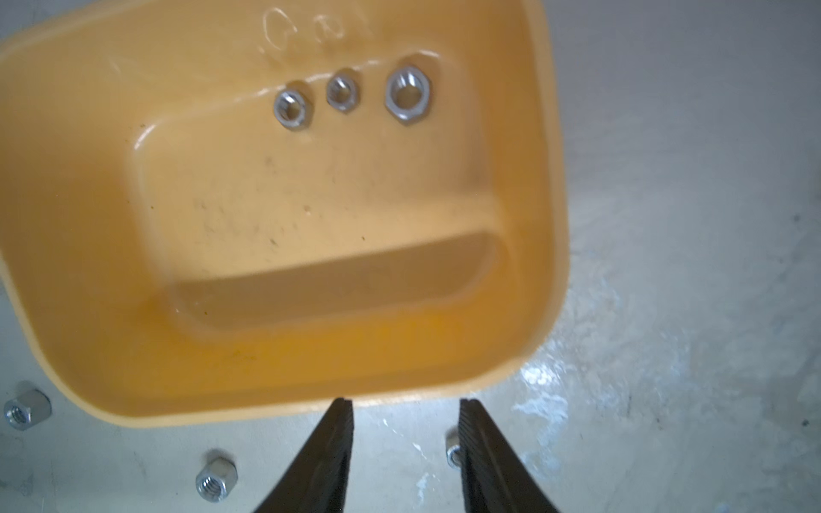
how much further does the gripper need to advance to be level with the yellow storage box @ (67, 222)
Use centimeters.
=> Around 8.0 cm.
How far does the yellow storage box @ (67, 222) sit to either side of the jaws, in centimeters?
=> Left: 18.2 cm.
